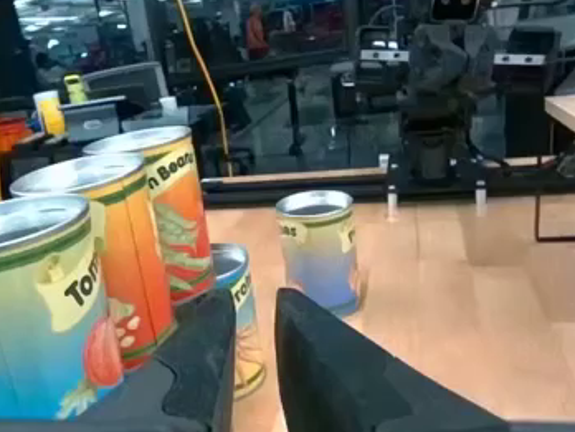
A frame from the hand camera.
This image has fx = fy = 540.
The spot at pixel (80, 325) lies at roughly 0.187 m from the camera.
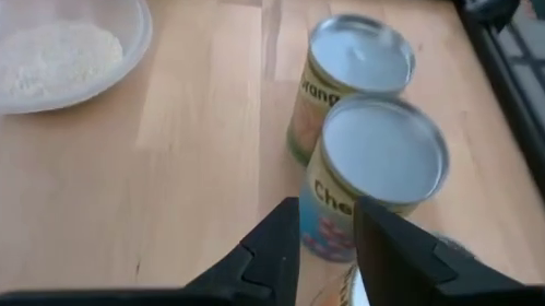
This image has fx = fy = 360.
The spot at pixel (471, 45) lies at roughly 0.394 m from the camera.
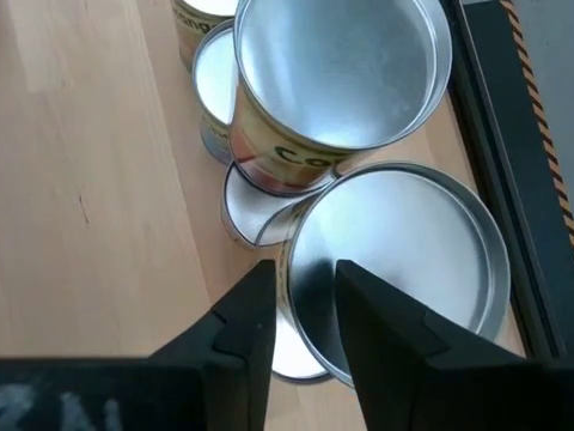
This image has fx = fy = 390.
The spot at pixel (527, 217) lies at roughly 0.323 m from the camera.
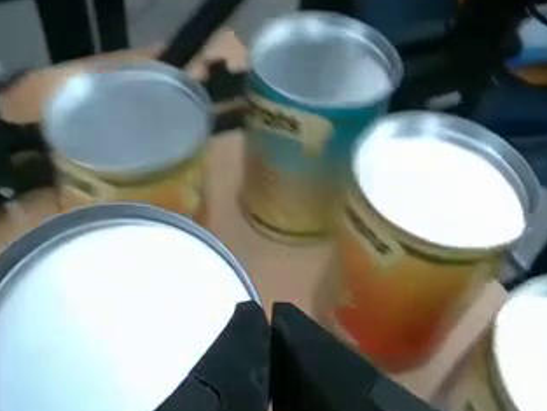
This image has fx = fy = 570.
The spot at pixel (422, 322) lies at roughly 0.235 m from the camera.
